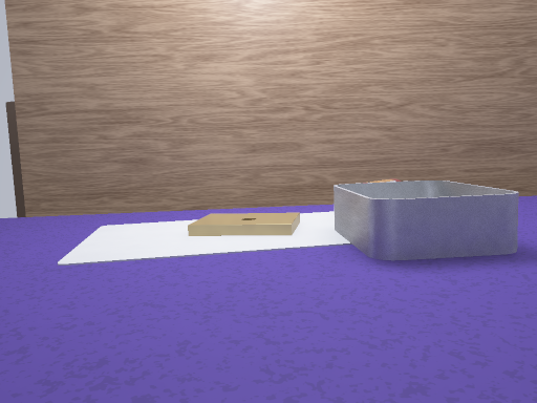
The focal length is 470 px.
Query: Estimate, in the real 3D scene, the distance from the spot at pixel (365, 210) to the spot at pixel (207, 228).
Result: 26 centimeters
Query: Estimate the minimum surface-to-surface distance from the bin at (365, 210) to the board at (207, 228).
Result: 6 centimeters
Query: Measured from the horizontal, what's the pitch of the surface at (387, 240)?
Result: 90°
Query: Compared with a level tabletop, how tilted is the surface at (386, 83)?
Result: 90°
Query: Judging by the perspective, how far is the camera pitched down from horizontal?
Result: 7°
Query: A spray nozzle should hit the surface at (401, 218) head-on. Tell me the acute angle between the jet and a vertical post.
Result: 90°
